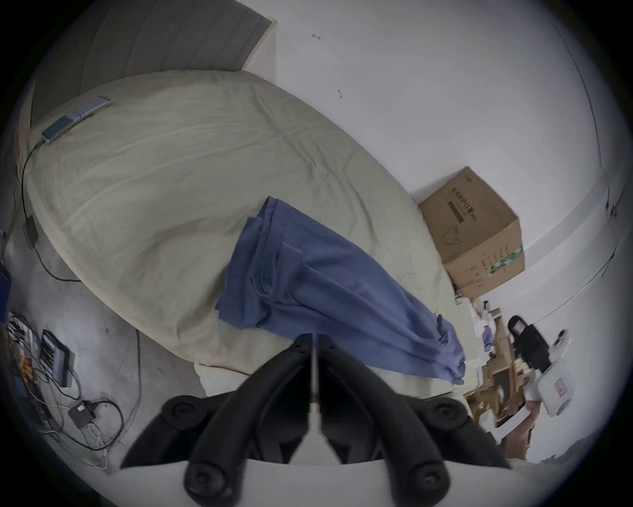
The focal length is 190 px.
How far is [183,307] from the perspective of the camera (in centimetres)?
12.6

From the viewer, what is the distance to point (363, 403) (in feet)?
0.17

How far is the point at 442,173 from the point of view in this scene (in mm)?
1040

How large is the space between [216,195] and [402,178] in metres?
1.27

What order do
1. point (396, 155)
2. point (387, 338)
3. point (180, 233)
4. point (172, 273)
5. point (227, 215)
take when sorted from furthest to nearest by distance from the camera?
point (396, 155) > point (387, 338) > point (227, 215) > point (180, 233) > point (172, 273)

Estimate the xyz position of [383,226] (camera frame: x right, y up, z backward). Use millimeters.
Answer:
(183, 76, -487)

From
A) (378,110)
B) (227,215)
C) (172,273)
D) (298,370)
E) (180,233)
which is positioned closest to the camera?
(298,370)

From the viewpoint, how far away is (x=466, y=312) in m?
0.65

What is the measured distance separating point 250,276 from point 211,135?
27.2 centimetres

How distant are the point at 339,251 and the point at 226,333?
0.18 metres

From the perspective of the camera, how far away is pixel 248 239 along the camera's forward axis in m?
0.19

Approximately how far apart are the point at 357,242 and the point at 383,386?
0.31m

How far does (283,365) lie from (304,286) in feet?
0.41

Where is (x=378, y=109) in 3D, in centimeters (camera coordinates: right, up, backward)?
(36.5, 84.9, -84.9)

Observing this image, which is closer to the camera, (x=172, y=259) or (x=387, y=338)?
(x=172, y=259)

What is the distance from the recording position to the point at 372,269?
29.7cm

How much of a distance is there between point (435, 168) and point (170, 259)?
143.1cm

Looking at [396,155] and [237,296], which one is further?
[396,155]

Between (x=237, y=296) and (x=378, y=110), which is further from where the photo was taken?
(x=378, y=110)

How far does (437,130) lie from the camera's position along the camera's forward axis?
843mm

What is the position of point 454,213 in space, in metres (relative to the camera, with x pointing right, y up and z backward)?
(0.840, 0.252, -0.931)

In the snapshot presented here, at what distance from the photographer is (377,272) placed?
0.997 ft

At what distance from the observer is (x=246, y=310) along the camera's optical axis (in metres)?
0.15
